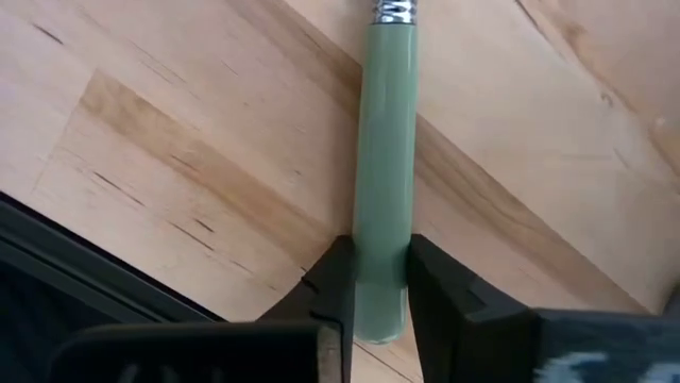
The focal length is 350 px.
(1) How wide is the pale-green knife handle, for grasping purposes (inches)?
Solution: 0.5 inches or so.
(2) How far does the pale-green knife handle extend at its longest (inches)?
Solution: Best guess, 3.1 inches.
